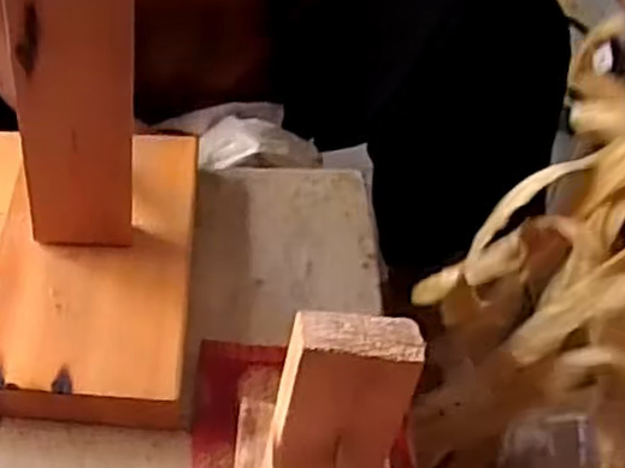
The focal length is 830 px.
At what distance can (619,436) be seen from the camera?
575 millimetres

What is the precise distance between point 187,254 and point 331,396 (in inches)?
7.56

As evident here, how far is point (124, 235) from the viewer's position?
475 mm

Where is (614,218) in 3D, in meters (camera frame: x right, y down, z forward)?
(0.176, -0.006, 0.580)

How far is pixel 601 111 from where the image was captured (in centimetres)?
58.4

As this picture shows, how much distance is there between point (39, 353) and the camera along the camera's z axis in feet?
1.35

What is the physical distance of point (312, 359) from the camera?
0.977ft

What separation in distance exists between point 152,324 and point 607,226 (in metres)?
0.30

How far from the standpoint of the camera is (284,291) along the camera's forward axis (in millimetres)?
498

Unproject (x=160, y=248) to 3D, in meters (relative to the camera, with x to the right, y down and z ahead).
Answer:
(-0.089, 0.008, 0.478)

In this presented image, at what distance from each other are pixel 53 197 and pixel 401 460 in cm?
22.8

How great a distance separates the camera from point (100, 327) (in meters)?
0.43

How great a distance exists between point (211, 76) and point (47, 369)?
437 mm

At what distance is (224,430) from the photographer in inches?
16.43

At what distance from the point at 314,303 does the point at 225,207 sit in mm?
95

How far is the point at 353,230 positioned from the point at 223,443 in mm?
186

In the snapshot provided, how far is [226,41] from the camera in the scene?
30.53 inches

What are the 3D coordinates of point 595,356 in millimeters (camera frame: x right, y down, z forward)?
(158, 75, 541)
